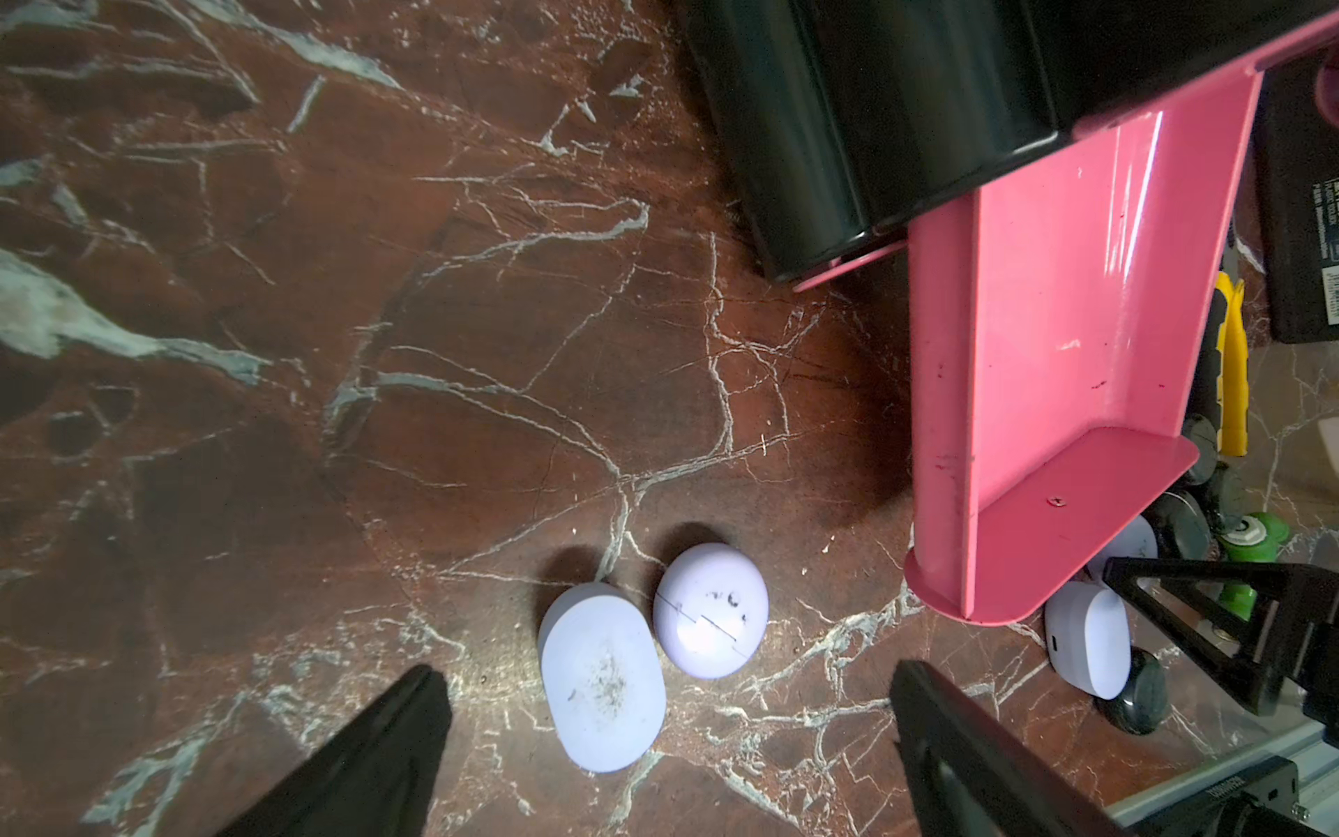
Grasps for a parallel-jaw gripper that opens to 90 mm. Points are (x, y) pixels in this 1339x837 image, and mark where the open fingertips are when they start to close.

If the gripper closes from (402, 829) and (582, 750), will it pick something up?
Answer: No

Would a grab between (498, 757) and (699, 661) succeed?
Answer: Yes

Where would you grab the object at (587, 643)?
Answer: [[514, 699], [666, 624]]

